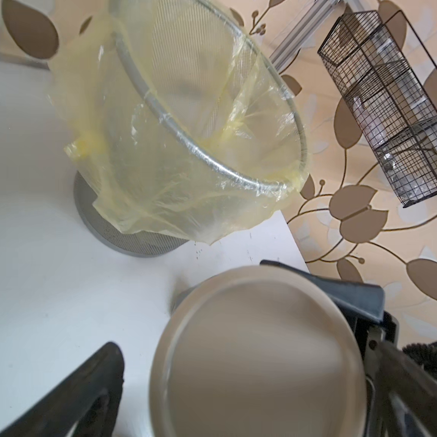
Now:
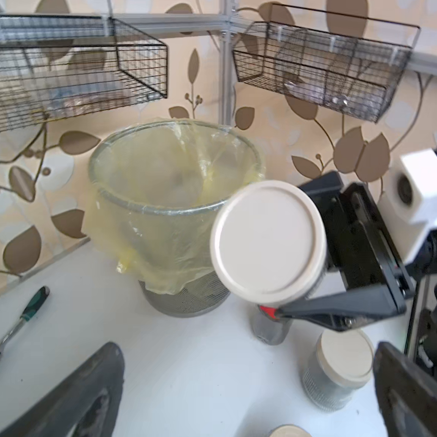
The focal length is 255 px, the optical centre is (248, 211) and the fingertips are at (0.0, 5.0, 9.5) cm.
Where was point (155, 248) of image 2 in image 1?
[141, 171]
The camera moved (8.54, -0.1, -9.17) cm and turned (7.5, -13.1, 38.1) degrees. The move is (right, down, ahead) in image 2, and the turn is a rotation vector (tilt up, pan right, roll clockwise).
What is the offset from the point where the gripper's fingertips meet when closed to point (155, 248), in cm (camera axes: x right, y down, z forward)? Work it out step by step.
Same point in image 1: (141, 171)
Lens distortion: small
Corrected for the turn = (141, 171) rotated by (-7.5, 13.1, -38.1) degrees = (209, 256)
Disparity in x = 209 - 155 = 54 px
Pixels from centre = 209 - 248 = -39 px
Depth = (focal length · move right - pixels from centre · move ahead) / disparity = (255 · 8.54 - (-39) · (-9.17)) / 54 = (2177.7 - 357.63) / 54 = 1820.07 / 54 = 33.7 cm
Right of the camera ≈ -12.3 cm
Down from the camera ≈ 4.5 cm
Offset = (right, down, depth) - fingertips = (-12.3, 4.5, 33.7) - (0.0, 5.0, 9.5) = (-12.3, -0.5, 24.2) cm
Would the fingertips close on that exact spot? no
